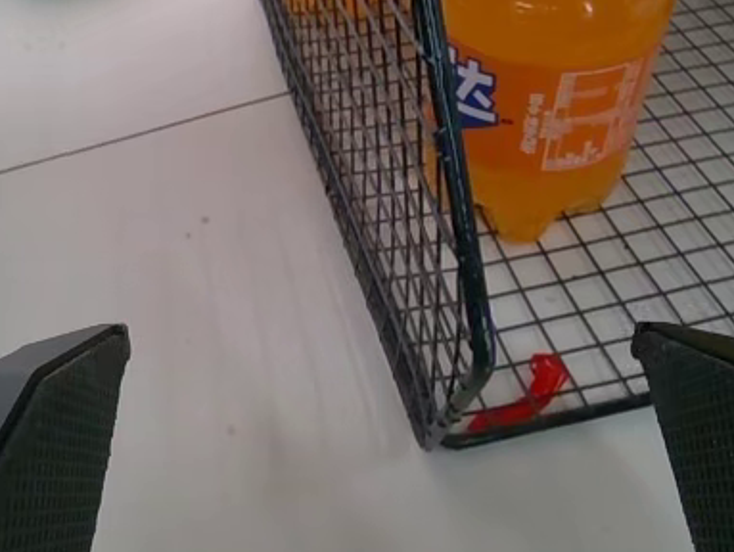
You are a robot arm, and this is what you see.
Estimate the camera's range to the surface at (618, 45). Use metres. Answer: Estimated at 0.194 m.
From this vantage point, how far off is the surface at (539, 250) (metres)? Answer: About 0.247 m from the camera.
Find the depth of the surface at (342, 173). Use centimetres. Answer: The depth is 24.5 cm.
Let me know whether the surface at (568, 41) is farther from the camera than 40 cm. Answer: No.
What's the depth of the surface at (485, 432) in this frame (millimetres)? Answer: 201 mm.
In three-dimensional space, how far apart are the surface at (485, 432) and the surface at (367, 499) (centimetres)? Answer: Around 3.6 cm, point to point.
